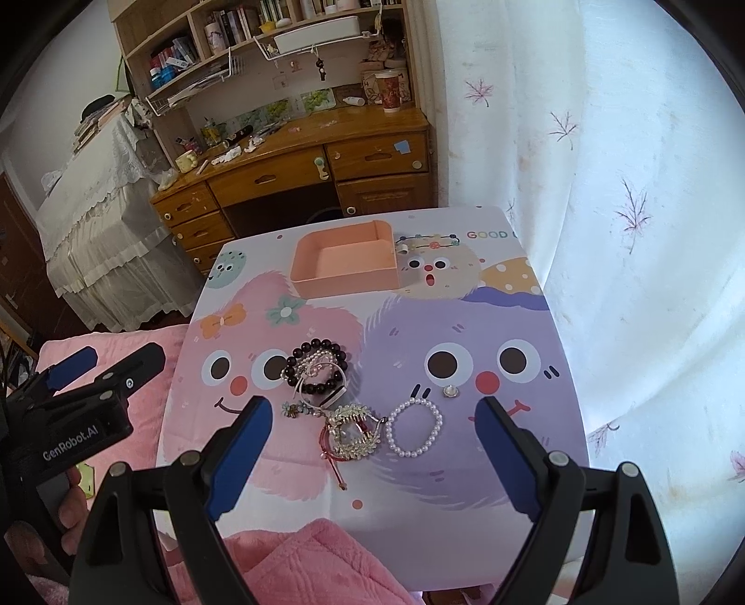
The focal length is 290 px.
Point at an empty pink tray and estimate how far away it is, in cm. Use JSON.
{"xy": [345, 278], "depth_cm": 44.4}
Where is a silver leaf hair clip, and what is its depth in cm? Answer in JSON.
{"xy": [354, 431], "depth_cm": 34.7}
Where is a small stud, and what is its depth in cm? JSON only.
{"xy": [450, 391], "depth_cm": 35.2}
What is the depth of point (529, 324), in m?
0.388
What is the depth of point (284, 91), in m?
1.001
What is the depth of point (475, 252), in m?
0.485
